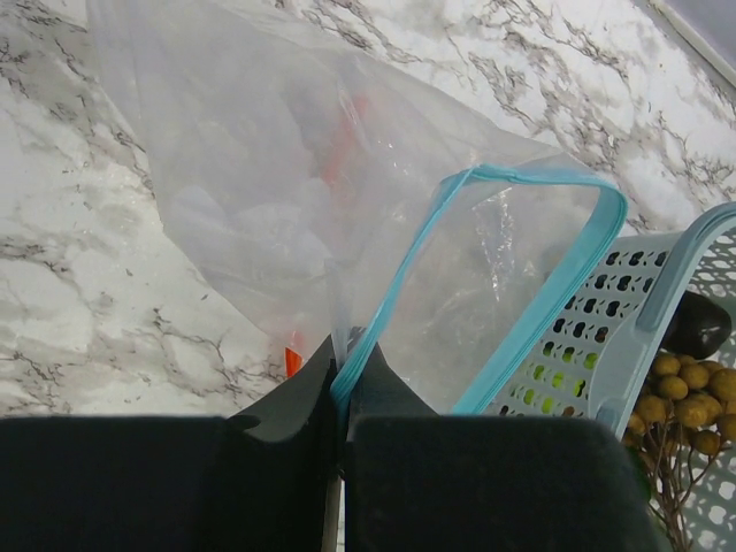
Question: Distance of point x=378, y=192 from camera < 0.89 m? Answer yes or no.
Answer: yes

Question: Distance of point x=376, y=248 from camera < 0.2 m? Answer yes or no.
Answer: no

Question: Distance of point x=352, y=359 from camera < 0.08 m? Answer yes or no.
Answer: no

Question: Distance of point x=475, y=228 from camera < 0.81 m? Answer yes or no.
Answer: yes

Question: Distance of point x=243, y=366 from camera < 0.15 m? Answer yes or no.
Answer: no

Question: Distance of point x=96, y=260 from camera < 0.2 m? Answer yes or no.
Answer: no

